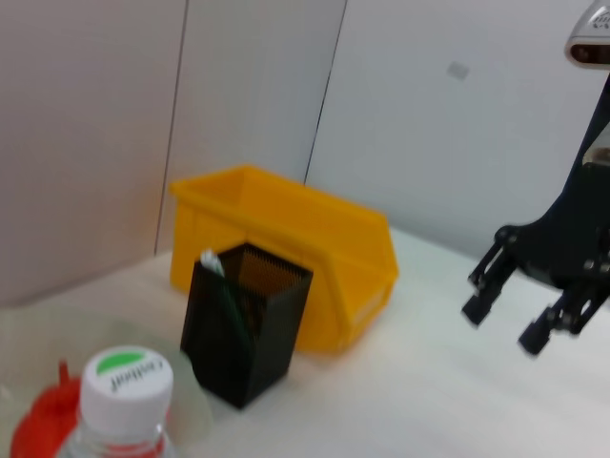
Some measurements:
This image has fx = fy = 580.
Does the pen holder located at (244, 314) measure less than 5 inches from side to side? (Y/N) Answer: Y
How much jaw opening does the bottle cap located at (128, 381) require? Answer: 1.2 inches
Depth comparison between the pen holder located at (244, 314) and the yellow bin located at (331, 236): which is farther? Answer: the yellow bin
